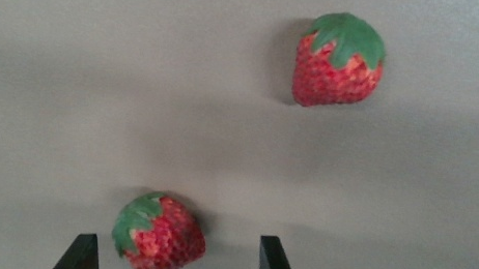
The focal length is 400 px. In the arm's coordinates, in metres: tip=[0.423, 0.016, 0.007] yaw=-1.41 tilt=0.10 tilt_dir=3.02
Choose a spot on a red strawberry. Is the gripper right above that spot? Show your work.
Red strawberry: pixel (158, 235)
Spot straight below the gripper: (181, 253)
Gap right in the picture: about -0.008 m
Gap up in the picture: about 0.010 m
Picture right, in the arm's axes = (cos(yaw), sin(yaw)) = (cos(-1.41), sin(-1.41)) = (0.160, -0.987)
Picture up, in the arm's axes = (-sin(yaw), cos(yaw)) = (0.987, 0.160)
Move = gap right * picture right + gap up * picture up = -0.008 * (0.160, -0.987) + 0.010 * (0.987, 0.160) = (0.009, 0.009) m
Target = tip + move = (0.423, 0.016) + (0.009, 0.009) = (0.432, 0.025) m
Length of the move = sqrt(0.009^2 + 0.009^2) = 0.013 m
Lined up (within 0.02 m)? 0.013 < 0.02, so yes
